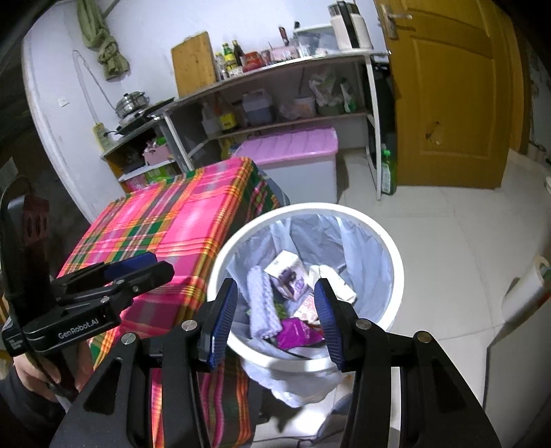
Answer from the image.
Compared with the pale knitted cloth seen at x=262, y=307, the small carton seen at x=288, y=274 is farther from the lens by 7 cm.
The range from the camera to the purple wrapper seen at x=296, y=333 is 25 cm.
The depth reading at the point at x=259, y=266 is 32 cm.
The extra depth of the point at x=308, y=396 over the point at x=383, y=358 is 13 cm.
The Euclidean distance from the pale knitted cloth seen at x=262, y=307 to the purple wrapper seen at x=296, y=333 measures 6 cm.
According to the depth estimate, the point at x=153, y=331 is 20 cm from the camera.
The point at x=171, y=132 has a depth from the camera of 97 cm.
